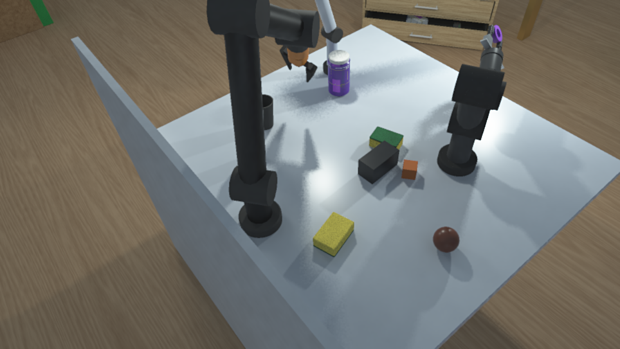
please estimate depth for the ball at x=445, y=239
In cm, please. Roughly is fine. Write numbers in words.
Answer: one hundred eleven centimetres
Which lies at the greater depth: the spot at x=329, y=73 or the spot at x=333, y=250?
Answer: the spot at x=329, y=73
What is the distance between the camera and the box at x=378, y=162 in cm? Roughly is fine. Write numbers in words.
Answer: one hundred twenty-nine centimetres
